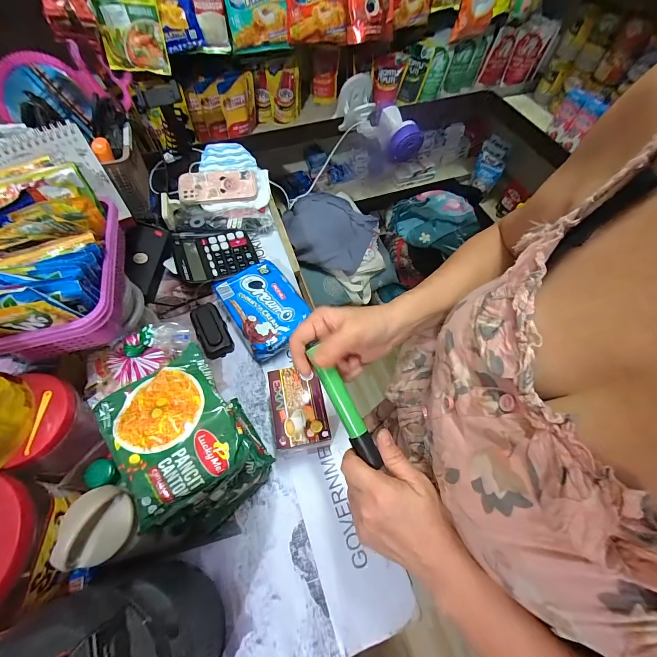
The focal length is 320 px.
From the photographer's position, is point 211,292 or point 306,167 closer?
point 211,292

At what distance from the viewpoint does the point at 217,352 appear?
1.814 ft

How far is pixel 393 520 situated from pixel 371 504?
2.1 centimetres

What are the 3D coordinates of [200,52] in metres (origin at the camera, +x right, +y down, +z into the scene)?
(-0.262, -0.564, 0.646)

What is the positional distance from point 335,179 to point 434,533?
1195 millimetres

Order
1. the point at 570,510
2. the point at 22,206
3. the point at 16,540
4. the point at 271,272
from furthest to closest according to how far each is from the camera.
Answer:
the point at 271,272, the point at 22,206, the point at 16,540, the point at 570,510

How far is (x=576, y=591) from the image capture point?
0.181m

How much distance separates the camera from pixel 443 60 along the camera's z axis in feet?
2.864

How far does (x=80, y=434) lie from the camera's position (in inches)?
15.22

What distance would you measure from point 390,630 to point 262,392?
35.0 cm

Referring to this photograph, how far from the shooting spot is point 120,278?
423 millimetres

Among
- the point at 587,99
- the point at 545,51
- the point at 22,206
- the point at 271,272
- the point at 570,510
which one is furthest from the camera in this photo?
the point at 545,51

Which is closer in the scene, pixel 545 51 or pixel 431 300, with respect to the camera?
pixel 431 300

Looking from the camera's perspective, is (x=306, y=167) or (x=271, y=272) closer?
(x=271, y=272)

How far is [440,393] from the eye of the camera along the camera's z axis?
0.980 feet

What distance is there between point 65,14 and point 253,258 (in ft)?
1.572

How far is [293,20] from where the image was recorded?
0.647 metres

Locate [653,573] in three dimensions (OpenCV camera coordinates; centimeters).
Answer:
(14.3, 10.8, 14.3)

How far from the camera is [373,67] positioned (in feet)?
2.735

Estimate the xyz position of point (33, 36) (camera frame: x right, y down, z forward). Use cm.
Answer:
(-50.5, -49.8, 53.6)

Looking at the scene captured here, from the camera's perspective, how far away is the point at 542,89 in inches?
38.03

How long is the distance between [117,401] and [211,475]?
0.132 metres

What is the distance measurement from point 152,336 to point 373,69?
0.882 metres
